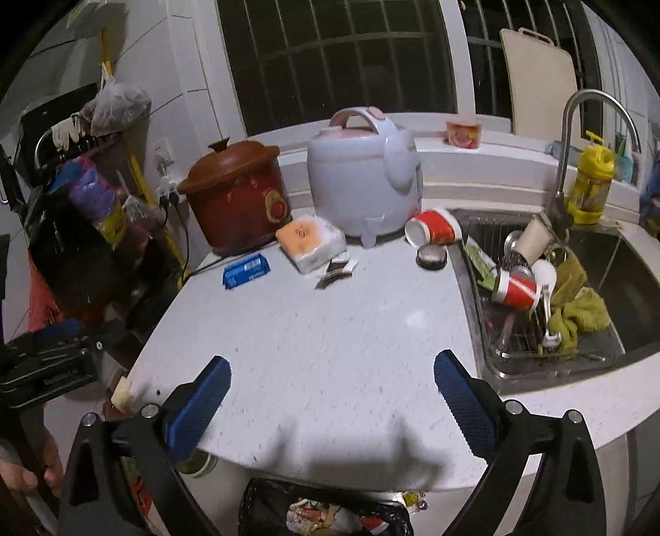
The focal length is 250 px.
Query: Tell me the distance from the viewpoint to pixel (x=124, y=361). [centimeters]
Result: Approx. 81.1 centimeters.
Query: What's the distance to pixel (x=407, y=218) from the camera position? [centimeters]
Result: Approx. 41.7 centimeters.
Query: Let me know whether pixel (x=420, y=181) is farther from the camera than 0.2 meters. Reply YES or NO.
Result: YES.
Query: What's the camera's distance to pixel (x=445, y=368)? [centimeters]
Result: Approx. 10.0 centimeters.
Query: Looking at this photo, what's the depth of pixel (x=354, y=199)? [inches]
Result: Approx. 15.1 inches.
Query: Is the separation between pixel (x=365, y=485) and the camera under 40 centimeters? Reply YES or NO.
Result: YES.
